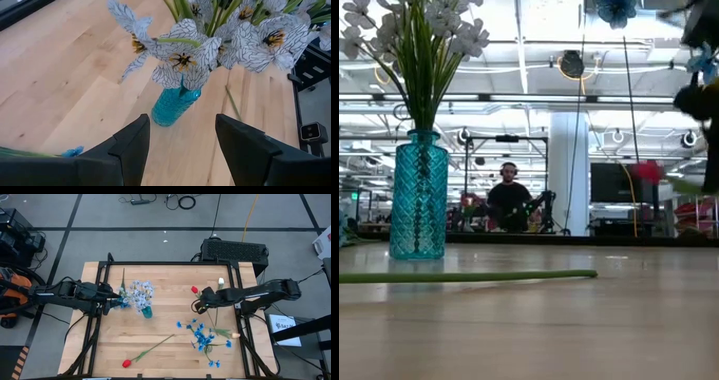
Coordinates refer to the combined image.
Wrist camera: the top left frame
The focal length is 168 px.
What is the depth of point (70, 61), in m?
0.345
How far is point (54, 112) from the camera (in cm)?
28.8
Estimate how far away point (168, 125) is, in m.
0.339
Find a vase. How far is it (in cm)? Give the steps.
Location: (173, 103)
Edges: (163, 90), (184, 111)
Size in the image = sqrt((184 - 163)**2 + (111 - 90)**2) = 30 px
Physical size ~ 5.0 cm
Distance = focal length * physical size / size in the image = 168 * 5.0 / 30 = 28.0 cm
